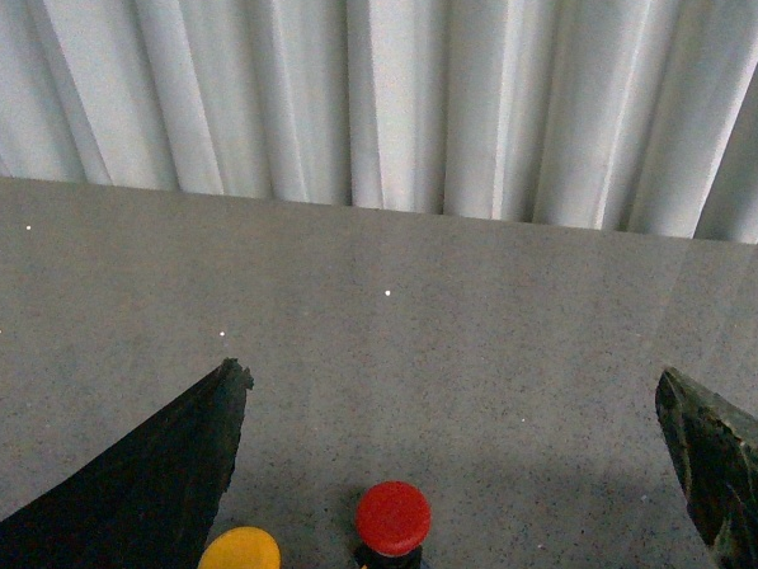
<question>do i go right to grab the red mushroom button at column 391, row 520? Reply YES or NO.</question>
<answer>NO</answer>
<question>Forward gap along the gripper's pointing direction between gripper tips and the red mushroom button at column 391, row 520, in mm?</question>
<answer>78 mm</answer>
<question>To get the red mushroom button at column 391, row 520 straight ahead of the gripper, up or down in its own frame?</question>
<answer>down</answer>
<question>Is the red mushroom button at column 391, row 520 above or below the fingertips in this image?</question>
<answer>below</answer>
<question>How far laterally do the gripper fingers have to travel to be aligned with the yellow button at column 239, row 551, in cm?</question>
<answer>left by 8.5 cm</answer>
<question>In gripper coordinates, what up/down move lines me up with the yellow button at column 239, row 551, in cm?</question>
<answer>down by 16.4 cm</answer>
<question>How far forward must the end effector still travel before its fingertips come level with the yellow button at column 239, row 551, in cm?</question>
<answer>6.3 cm</answer>
